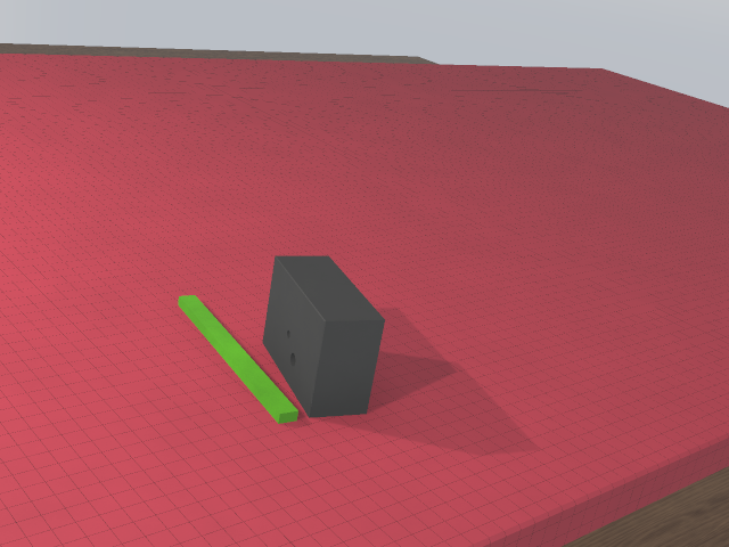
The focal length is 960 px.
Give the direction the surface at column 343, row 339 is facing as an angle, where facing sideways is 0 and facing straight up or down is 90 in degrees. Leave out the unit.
0

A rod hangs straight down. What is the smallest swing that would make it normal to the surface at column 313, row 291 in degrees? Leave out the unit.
0

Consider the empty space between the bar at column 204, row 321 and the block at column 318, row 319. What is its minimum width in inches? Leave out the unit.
0.3

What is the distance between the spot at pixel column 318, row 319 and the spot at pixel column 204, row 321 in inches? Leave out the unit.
4.6

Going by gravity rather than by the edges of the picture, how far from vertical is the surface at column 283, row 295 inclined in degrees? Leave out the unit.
0

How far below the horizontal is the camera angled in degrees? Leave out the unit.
22

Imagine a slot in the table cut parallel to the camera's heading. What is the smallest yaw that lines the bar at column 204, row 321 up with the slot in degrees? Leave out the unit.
35

